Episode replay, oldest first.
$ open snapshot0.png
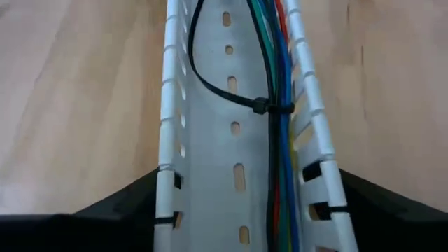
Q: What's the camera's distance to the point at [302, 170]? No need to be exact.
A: 94 millimeters.
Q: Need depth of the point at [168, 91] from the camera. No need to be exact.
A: 88 millimeters.
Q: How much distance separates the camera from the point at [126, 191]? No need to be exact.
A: 70 millimeters.
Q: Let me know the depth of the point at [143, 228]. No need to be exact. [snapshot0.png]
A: 63 millimeters.
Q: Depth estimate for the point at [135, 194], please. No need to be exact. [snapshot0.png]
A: 69 millimeters.
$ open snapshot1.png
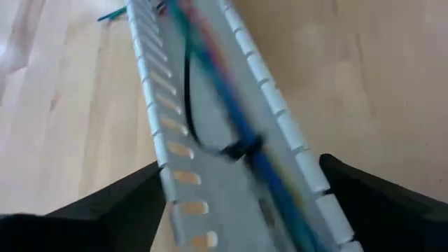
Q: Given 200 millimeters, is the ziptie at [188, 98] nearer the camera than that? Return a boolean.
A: True
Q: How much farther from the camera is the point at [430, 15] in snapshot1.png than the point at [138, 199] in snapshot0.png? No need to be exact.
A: 47 millimeters.
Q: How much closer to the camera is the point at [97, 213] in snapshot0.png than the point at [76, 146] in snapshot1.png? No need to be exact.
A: 108 millimeters.
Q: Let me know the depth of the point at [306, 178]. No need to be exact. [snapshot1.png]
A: 77 millimeters.
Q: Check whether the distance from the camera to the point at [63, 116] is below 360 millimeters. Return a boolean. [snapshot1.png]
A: True
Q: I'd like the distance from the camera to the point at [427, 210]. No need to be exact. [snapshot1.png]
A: 59 millimeters.
